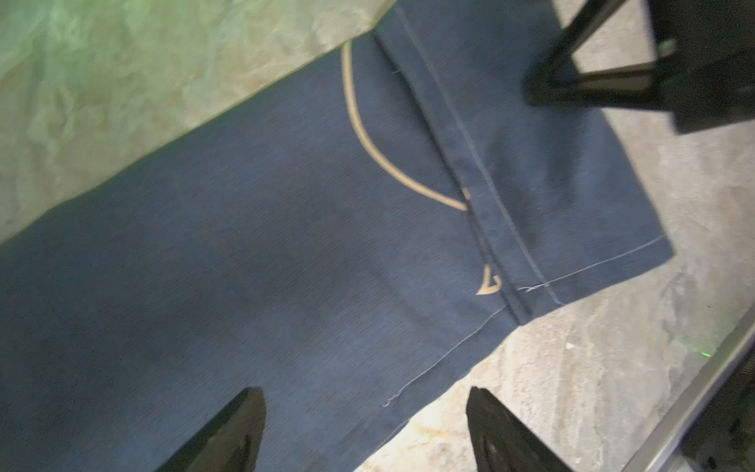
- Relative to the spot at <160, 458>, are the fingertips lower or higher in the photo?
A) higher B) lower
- A
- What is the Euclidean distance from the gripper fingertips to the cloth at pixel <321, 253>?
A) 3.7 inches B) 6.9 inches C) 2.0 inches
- A
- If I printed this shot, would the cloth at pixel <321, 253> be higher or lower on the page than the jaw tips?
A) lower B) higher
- B
